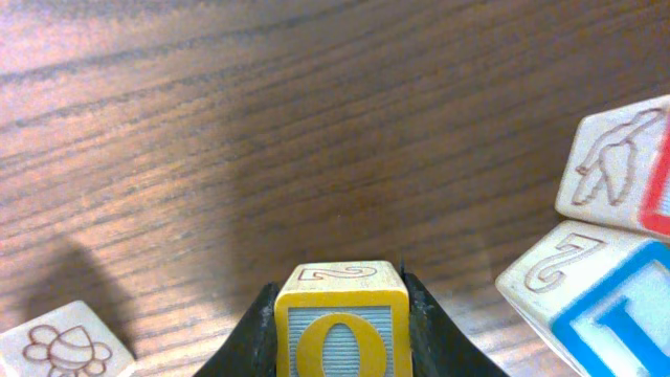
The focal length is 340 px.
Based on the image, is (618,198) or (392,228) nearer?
(618,198)

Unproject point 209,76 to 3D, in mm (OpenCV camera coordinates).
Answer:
(-40, -36, 111)

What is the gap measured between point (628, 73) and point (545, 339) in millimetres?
84

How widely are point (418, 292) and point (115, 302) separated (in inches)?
3.95

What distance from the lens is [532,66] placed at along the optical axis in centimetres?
10.3

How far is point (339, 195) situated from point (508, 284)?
5.5cm

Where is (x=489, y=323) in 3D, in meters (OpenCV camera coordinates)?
(0.049, 0.042, 0.105)

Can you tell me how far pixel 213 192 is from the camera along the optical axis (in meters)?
0.111

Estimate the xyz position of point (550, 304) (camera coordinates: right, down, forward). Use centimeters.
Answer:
(5.0, 2.7, 7.7)

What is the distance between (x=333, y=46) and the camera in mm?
108

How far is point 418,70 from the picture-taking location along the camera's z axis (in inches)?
4.17

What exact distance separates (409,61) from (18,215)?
14.2 centimetres

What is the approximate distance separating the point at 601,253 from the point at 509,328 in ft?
0.129

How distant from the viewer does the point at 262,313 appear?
7.2 cm

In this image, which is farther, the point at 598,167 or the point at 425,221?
the point at 425,221

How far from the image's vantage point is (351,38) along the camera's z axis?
0.352 ft

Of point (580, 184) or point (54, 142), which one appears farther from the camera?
point (54, 142)

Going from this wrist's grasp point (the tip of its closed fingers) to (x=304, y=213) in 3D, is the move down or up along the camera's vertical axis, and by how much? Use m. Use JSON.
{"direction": "up", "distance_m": 0.026}

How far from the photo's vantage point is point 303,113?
10.9 centimetres

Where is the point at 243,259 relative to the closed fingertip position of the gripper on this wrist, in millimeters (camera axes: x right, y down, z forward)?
(-29, -11, 16)

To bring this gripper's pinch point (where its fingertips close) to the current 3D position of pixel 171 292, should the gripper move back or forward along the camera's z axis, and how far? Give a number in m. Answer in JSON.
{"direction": "forward", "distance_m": 0.018}

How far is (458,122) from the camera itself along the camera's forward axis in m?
0.105

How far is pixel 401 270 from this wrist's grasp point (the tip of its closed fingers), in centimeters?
2.7

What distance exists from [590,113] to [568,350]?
70 mm

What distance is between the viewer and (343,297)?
0.074 meters
